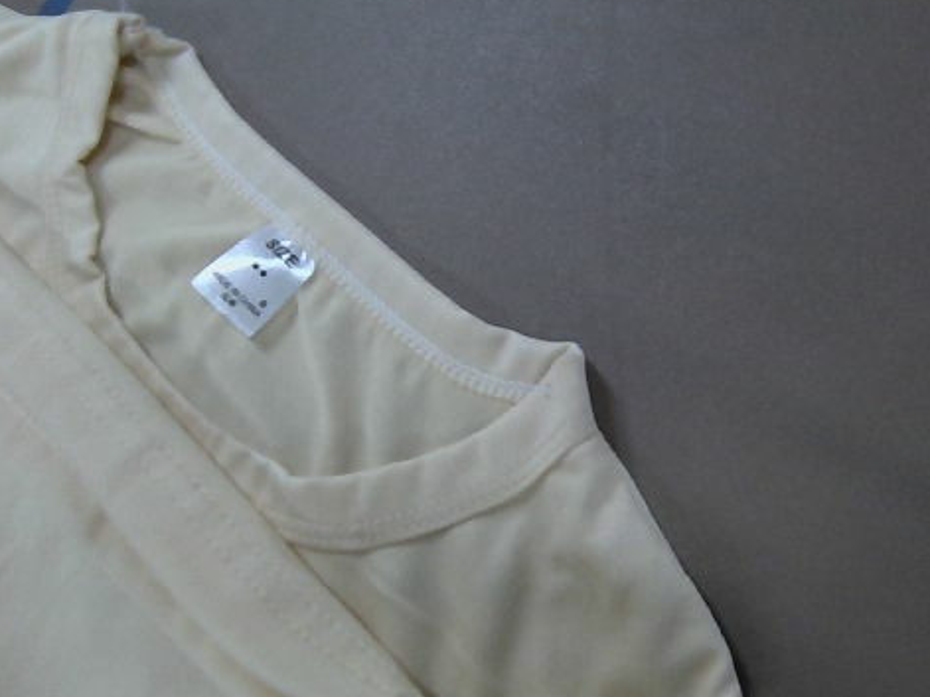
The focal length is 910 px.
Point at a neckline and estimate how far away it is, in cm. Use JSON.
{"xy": [387, 504], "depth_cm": 20.9}
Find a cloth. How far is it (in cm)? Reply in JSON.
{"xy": [320, 593], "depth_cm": 20.6}
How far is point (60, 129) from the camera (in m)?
0.26
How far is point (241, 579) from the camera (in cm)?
21.1
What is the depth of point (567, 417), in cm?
20.1
